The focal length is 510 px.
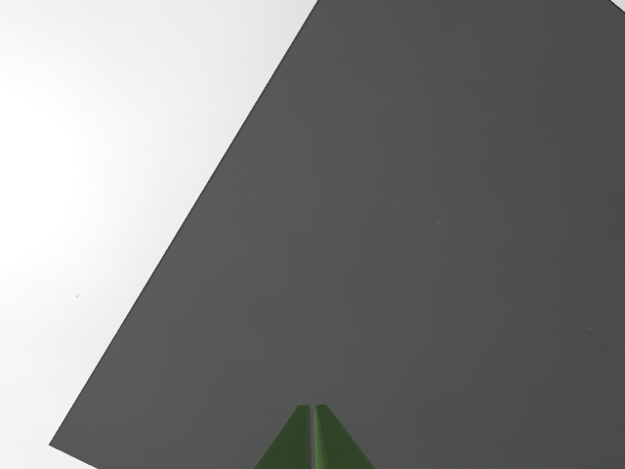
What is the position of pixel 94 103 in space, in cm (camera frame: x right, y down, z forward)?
(-9.1, -5.5, 21.3)

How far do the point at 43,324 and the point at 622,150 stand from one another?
0.843 ft

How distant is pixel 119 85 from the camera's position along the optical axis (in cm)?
21.1

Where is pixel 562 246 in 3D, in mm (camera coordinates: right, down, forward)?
(88, 4, 181)

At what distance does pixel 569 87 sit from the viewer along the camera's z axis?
0.534 feet

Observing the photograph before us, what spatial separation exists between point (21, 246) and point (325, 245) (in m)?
0.149

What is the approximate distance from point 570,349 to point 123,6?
0.218 metres

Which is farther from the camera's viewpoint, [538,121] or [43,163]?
[43,163]

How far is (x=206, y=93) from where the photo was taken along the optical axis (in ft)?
0.695

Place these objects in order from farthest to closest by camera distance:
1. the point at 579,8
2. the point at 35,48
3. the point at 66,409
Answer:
the point at 66,409 → the point at 35,48 → the point at 579,8

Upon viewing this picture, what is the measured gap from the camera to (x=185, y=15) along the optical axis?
0.202 m

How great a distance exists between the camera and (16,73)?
21.0cm

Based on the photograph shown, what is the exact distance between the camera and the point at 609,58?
16.0 centimetres

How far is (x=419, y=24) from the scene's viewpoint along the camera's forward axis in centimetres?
15.7

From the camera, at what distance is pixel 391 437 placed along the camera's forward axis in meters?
0.209

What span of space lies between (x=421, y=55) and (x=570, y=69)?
0.048 m

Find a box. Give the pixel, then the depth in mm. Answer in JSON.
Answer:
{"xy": [395, 254], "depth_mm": 182}

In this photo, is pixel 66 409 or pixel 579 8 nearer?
pixel 579 8
